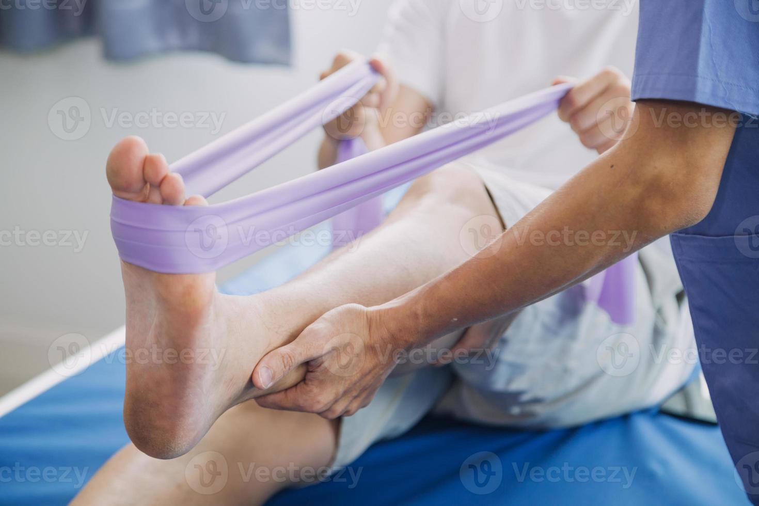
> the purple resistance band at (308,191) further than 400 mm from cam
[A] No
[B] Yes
[B]
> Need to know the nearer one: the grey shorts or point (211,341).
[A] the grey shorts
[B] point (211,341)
[B]
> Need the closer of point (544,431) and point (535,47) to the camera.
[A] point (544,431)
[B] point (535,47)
[A]
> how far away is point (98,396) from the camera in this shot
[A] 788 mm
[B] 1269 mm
[B]
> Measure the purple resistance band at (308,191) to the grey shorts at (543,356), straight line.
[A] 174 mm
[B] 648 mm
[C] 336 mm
[C]
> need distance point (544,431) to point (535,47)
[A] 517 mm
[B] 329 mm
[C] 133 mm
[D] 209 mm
[A]
